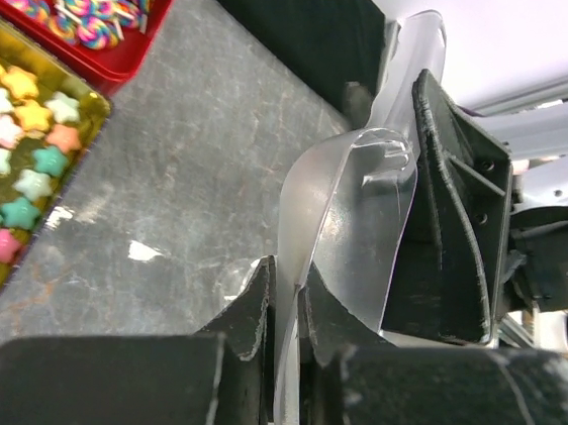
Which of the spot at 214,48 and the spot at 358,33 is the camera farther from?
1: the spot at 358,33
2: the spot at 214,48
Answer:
1
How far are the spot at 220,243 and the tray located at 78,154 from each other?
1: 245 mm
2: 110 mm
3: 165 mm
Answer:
3
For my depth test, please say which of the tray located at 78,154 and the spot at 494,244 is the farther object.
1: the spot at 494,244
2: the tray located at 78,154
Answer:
2
